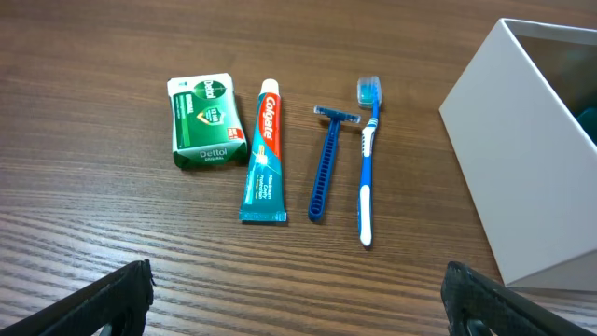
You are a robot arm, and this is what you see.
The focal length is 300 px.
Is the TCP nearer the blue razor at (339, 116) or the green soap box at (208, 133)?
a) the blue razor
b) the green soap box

b

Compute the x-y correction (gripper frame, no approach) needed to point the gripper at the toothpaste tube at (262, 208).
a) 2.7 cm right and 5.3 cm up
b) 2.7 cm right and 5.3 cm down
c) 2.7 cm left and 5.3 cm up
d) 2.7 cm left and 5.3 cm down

d

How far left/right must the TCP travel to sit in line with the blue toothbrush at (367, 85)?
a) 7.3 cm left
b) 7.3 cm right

b

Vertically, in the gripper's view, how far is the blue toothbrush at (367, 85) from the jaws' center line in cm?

1.0 cm up

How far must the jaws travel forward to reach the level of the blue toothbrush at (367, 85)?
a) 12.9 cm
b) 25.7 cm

b

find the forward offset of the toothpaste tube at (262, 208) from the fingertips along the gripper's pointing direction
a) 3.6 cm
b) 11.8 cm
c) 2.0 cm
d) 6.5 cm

b

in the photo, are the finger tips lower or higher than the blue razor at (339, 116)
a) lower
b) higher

a

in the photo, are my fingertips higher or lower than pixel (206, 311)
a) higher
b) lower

a

